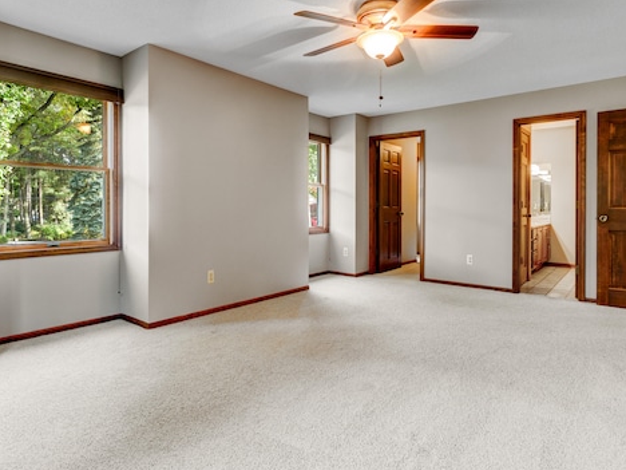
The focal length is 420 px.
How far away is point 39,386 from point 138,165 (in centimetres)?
184

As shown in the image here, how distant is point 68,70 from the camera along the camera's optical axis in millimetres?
3427

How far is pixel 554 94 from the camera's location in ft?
15.2

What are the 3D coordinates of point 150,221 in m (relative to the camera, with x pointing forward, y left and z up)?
(3.56, 1.36, 0.12)

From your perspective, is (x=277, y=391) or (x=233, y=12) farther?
(x=233, y=12)

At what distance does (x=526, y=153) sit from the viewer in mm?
5385

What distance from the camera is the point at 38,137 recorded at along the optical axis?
133 inches

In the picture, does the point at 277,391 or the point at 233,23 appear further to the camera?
the point at 233,23

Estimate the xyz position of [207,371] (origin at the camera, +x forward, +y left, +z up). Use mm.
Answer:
(2697, 653, -848)

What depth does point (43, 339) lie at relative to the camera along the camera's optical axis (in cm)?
332

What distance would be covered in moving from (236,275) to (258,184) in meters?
1.00

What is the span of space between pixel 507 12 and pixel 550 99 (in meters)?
2.26

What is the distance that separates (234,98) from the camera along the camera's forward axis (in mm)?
4225

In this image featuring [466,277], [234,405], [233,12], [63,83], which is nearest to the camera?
[234,405]

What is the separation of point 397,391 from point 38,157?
126 inches

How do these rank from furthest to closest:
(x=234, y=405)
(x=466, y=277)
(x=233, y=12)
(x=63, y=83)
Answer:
(x=466, y=277), (x=63, y=83), (x=233, y=12), (x=234, y=405)

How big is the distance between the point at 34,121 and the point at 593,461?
162 inches

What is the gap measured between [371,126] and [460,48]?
9.10 feet

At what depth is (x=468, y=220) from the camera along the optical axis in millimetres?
5344

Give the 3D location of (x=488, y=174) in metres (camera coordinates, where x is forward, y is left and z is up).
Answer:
(5.15, -2.17, 0.74)

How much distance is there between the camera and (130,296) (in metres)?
3.79

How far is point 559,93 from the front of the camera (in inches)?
180

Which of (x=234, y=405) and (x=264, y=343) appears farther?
(x=264, y=343)
